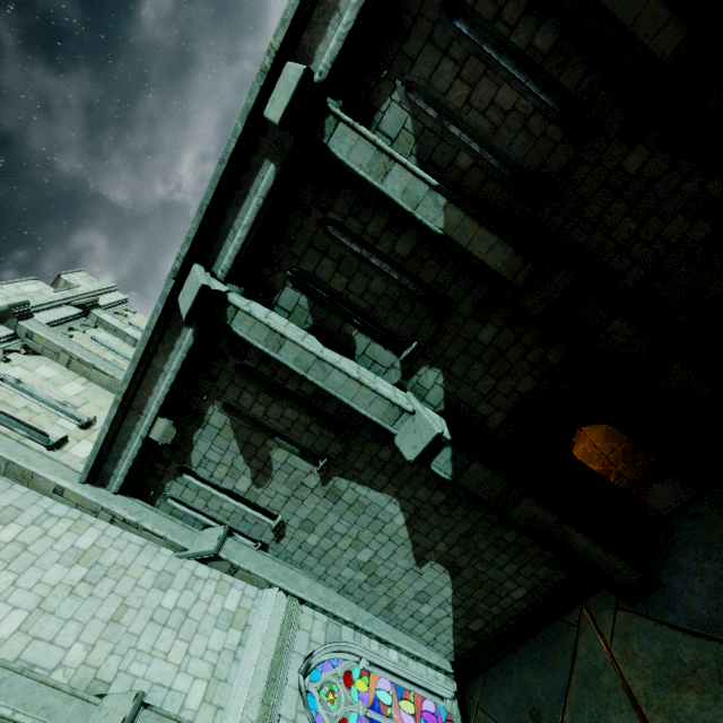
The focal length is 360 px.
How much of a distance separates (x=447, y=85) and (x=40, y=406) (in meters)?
11.6

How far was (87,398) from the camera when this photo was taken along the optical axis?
10320 millimetres

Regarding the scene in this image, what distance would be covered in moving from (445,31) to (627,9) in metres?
2.16

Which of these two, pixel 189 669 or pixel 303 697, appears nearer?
pixel 189 669

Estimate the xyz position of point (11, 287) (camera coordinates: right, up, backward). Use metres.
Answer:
(-11.30, 2.39, -11.68)

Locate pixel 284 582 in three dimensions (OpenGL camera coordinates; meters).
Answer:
(-1.80, -5.13, -8.39)

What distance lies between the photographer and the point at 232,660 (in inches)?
276

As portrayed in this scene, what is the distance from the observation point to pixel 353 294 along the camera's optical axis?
633cm

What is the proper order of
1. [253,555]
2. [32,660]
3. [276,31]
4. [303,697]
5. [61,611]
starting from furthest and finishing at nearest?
[253,555], [303,697], [61,611], [32,660], [276,31]

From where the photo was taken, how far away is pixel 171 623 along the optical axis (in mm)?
7016

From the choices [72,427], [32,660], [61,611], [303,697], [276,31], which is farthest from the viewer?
[72,427]

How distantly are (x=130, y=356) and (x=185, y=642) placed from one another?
9229 millimetres

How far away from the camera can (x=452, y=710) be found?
8695 mm

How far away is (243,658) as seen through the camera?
23.1 ft

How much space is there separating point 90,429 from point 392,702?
1004 centimetres

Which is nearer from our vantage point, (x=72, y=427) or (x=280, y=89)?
(x=280, y=89)

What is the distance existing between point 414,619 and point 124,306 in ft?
49.1

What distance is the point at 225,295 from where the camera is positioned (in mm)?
5996

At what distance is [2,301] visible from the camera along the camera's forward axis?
11.0 m

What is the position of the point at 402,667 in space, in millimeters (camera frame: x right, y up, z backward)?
(994, -7363, -8711)

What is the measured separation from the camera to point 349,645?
8422mm

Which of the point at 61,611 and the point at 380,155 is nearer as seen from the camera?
the point at 380,155

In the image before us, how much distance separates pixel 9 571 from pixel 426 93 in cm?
1057
